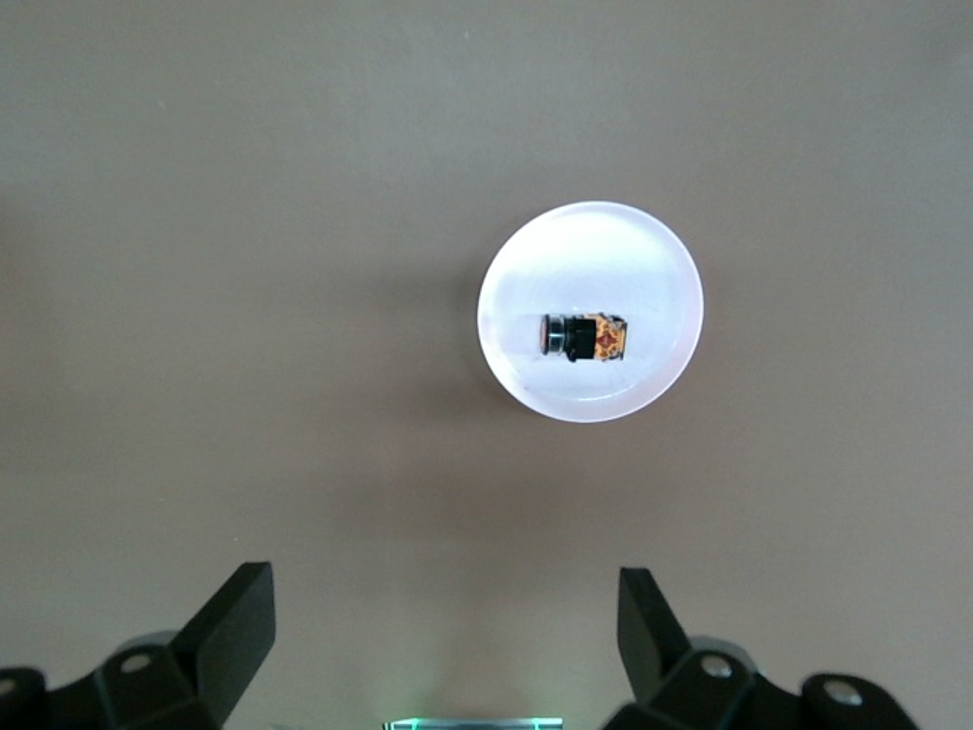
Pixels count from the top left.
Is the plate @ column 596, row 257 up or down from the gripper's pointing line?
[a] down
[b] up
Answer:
b
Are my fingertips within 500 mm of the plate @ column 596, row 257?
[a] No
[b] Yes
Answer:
b
